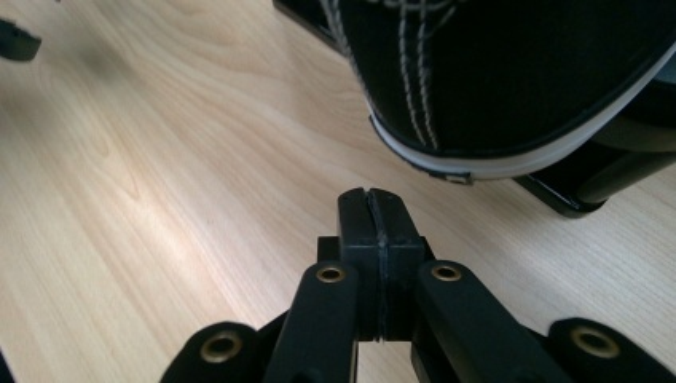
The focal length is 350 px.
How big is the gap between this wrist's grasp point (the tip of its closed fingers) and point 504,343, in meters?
0.063

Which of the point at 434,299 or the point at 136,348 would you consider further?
the point at 136,348

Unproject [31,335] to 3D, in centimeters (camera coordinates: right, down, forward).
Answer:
(-19.8, 9.3, 22.3)

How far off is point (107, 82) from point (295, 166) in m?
0.182

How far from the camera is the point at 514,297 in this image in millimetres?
186

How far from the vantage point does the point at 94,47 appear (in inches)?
11.59

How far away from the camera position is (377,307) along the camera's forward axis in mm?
82

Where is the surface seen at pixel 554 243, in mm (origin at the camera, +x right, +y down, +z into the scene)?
(120, 29, 191)

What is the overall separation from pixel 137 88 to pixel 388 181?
0.694ft

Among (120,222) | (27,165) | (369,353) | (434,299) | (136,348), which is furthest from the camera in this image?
(27,165)

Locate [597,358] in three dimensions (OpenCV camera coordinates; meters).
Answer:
(0.040, 0.026, 0.053)

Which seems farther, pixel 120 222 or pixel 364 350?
pixel 120 222

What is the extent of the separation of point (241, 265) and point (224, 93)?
0.129 m

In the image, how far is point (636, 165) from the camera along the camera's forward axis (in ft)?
0.476

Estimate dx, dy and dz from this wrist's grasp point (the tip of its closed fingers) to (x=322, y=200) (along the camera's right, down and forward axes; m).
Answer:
(-0.018, -0.001, 0.108)

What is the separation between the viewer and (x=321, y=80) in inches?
9.77

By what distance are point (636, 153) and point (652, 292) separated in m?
0.086

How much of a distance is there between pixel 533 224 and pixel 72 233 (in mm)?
301

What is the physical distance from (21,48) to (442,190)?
0.868 ft

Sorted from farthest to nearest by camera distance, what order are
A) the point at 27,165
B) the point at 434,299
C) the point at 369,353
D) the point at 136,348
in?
the point at 27,165, the point at 136,348, the point at 369,353, the point at 434,299

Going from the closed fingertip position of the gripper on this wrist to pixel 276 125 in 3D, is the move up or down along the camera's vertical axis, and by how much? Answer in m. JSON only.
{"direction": "up", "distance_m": 0.053}

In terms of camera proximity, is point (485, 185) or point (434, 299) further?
point (485, 185)

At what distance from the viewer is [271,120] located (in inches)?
9.62

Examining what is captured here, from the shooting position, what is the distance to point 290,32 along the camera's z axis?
266mm

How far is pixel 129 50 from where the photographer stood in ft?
0.943

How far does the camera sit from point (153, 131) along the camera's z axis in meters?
0.257

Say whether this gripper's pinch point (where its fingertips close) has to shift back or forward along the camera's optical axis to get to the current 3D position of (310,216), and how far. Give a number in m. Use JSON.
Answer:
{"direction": "forward", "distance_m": 0.106}
